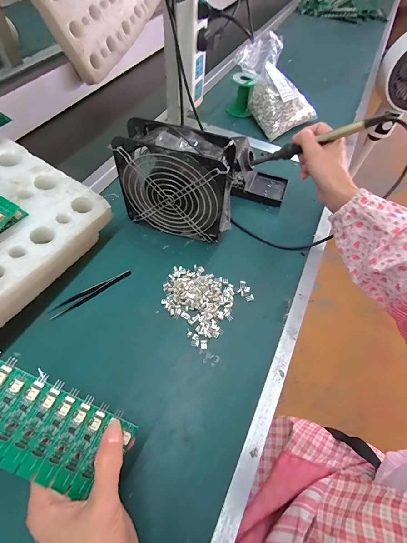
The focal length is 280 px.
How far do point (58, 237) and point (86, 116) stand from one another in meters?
0.473

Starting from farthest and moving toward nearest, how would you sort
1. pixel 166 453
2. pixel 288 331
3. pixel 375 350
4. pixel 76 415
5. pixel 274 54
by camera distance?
pixel 375 350, pixel 274 54, pixel 288 331, pixel 166 453, pixel 76 415

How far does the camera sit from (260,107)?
59.3 cm

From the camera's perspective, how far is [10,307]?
1.013 ft

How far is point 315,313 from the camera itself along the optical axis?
121.3 centimetres

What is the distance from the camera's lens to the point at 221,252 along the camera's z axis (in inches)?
17.09

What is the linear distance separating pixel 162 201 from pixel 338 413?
1095 mm

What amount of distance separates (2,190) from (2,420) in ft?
0.907

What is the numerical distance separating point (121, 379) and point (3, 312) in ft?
0.486

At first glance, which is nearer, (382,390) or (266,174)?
(266,174)

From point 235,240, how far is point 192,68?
33.7 cm

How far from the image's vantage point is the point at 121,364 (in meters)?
0.338

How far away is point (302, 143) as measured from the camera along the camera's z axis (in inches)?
15.16

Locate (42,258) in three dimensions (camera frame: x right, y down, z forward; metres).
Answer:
(-0.187, -0.015, 0.324)

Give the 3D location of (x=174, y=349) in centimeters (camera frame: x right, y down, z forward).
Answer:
(-3.6, 9.7, 34.9)

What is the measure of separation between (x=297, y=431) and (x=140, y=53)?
0.821 meters

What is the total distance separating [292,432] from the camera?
433 millimetres

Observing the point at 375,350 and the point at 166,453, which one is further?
the point at 375,350

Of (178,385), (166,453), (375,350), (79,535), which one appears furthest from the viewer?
(375,350)

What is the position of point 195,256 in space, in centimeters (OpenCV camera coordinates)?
(-1.3, -2.2, 42.4)

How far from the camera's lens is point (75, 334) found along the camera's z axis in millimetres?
348

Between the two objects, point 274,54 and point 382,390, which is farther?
point 382,390

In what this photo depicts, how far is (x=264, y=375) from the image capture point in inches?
13.36
